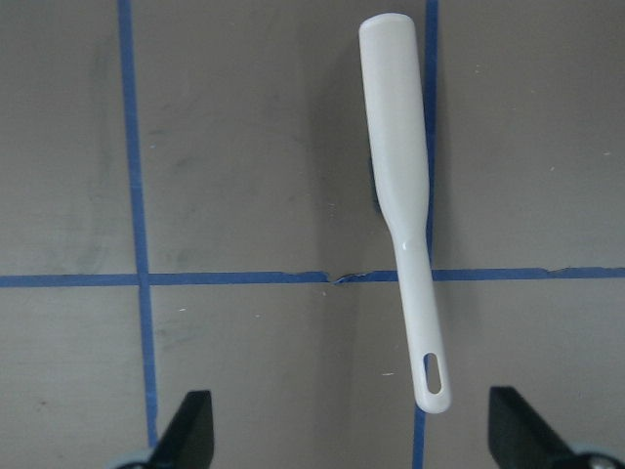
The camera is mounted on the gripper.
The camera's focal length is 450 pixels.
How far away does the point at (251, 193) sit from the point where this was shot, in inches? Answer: Roughly 14.5 inches.
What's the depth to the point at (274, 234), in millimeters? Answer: Estimated at 376 millimeters.
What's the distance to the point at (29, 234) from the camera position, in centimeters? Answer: Roughly 36.6 centimeters from the viewpoint.
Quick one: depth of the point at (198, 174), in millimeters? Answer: The camera is 365 millimeters from the point at (198, 174).
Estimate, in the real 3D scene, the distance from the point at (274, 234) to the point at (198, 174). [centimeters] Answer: Estimated: 7.8 centimeters.
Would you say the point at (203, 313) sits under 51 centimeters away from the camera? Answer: yep
